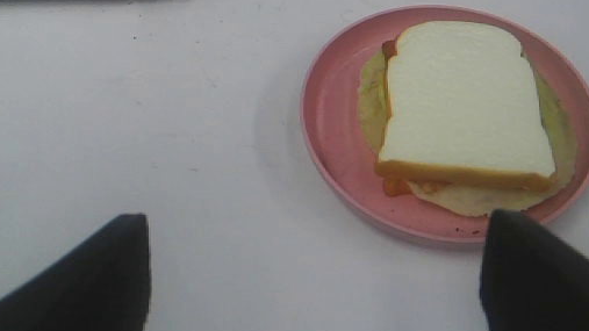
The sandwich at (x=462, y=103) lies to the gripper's right.
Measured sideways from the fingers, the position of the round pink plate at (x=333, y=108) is 0.020m to the right.
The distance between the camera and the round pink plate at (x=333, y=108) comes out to 0.437m.
